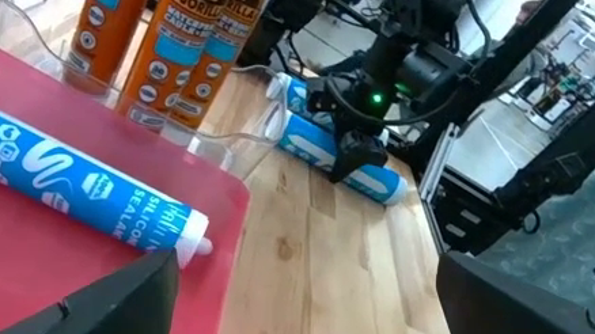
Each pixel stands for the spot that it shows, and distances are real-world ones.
The vector from pixel [341, 230] to pixel [241, 152] has a length of 0.23 m.
The distance of pixel [421, 239] from pixel [584, 202] is about 2.37 m.
Along the camera's viewing axis, pixel [241, 152] is 0.39 m out.
From where the picture was taken, pixel [421, 239] is about 0.68 m away.
The nearer to the camera, of pixel [258, 46] and pixel [584, 202], is pixel [258, 46].
Ranking pixel [144, 318] and pixel [341, 230] by depth, the farther comes out as pixel [341, 230].
Pixel [226, 14] is at a depth of 0.42 m.
The Euclidean distance from pixel [226, 14] to pixel [144, 318] measures 0.38 m.
